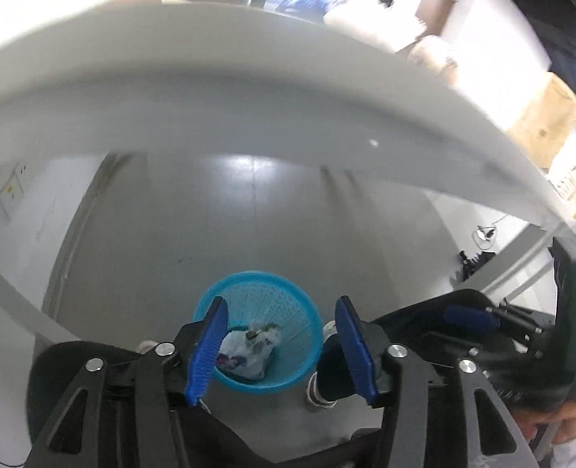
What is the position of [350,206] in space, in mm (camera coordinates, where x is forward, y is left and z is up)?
(1216, -308, 136)

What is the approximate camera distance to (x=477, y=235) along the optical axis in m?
1.508

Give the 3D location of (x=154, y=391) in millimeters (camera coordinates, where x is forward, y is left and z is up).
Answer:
(53, 37, -44)

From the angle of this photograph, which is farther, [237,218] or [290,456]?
[237,218]

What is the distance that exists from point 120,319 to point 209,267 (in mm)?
340

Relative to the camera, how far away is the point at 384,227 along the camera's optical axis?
3.901ft

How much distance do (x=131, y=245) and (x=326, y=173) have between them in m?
1.037

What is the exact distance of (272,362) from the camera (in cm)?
64.2

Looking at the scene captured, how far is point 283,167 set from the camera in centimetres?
127.6

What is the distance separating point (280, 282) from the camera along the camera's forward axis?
1.820 ft

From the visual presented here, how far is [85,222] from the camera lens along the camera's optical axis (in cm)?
73.3

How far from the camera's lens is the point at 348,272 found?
3.098 feet

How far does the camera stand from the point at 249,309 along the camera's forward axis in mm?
642

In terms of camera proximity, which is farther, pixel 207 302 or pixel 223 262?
pixel 223 262

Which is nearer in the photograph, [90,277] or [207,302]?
[207,302]

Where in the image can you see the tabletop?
(236, 107)

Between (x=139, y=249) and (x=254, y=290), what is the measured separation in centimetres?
47.1

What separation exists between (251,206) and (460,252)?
122.9cm
